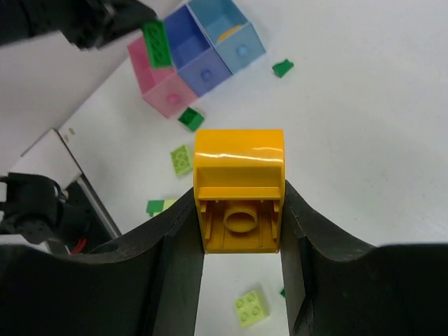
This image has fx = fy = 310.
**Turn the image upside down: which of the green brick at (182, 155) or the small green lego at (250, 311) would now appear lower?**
The green brick.

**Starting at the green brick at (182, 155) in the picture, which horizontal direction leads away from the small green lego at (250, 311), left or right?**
Left.

